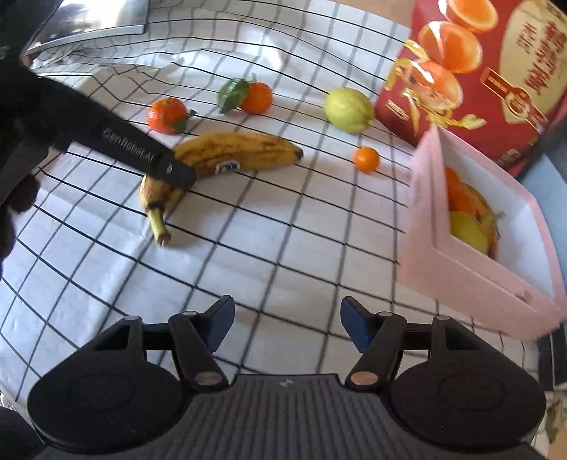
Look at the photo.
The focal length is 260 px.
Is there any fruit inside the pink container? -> Yes, there is.
How distant is the spot at 291,338 from the spot located at 245,150? Tell me briefly. -> That's roughly 15.6 centimetres.
Guess how far the spot at 261,189 is from the lens. Tell me briefly. -> Somewhere near 23.3 centimetres.
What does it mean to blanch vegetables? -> Boil briefly, then chill in cold water
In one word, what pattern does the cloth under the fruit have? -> Checked
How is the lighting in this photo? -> The scene is brightly and fairly evenly lit.
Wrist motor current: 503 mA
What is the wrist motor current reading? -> 503 mA
Which is the more distant of the pink box located at 471,262 and the spot located at 245,150? Tell me briefly. -> Farther: the spot located at 245,150
Need depth of the spot at 109,213 from the camera. Tell me briefly. -> Its depth is about 18.7 centimetres.
